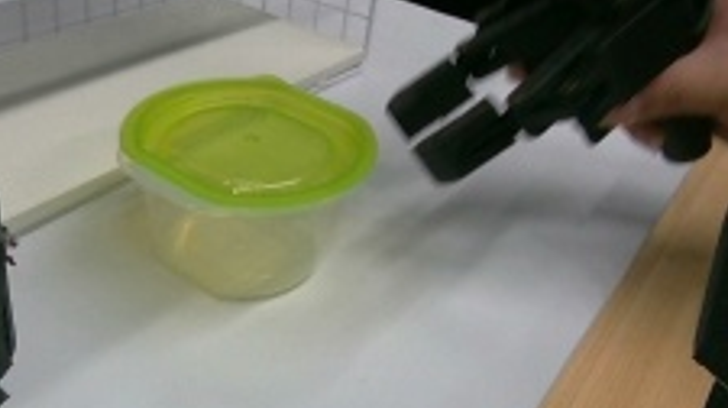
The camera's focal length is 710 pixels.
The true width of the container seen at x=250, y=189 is 93 millimeters.
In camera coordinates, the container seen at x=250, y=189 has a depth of 265 millimeters.
